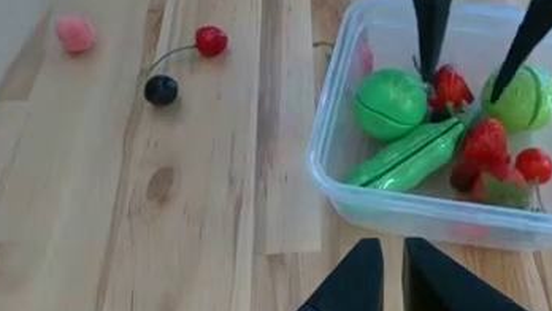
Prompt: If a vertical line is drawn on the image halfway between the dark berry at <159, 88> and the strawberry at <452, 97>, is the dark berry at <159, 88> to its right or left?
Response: left

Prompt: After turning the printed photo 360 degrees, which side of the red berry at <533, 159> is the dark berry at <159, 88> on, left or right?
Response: left

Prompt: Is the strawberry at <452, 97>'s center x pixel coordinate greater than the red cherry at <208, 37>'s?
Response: yes

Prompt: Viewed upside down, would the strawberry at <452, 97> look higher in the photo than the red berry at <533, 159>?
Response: no

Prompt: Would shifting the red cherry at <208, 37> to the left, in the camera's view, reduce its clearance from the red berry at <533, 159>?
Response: no

